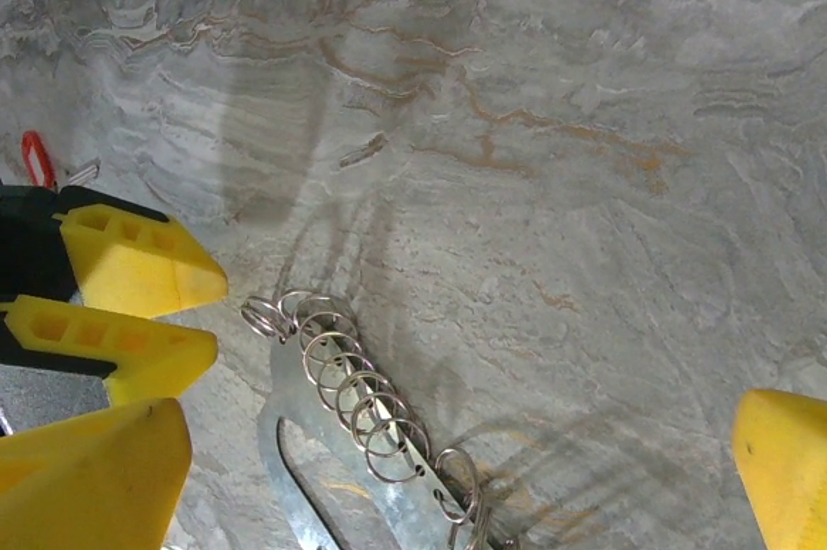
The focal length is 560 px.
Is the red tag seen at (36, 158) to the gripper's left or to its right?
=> Left.
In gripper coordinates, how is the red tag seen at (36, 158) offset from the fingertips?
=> 26.0 centimeters left, 4.3 centimeters down, 25.3 centimeters forward.
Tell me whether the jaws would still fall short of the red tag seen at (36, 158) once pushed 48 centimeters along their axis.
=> No.
